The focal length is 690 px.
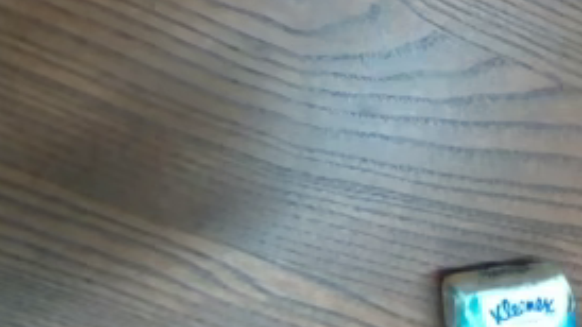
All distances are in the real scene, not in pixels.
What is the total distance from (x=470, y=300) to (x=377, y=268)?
0.141ft

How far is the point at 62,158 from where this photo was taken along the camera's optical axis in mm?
288

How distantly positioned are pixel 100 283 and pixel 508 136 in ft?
0.626

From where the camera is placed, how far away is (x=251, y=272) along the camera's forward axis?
306 millimetres

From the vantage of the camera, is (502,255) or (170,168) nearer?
(170,168)

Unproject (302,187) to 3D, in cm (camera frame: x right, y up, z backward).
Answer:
(0.5, -1.0, -30.4)

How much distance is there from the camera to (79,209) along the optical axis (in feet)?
0.958

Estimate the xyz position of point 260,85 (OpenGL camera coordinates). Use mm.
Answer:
(-13, 33, -295)

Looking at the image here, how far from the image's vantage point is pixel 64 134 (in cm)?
28.7

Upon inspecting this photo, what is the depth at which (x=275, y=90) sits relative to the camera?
0.972 ft

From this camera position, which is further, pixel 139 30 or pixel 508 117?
pixel 508 117

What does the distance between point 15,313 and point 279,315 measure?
0.364 feet

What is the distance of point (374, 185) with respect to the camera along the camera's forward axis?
0.308m

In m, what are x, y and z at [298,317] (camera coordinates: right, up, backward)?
(0.003, -0.067, -0.311)

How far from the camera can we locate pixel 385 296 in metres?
0.316

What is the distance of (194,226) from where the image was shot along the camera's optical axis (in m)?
0.300

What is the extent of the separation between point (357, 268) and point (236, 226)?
2.26 inches

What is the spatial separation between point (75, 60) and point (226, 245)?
0.101 m

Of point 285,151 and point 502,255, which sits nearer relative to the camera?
point 285,151

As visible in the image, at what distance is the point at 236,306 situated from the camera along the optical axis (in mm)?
307

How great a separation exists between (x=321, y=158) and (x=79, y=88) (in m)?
0.107
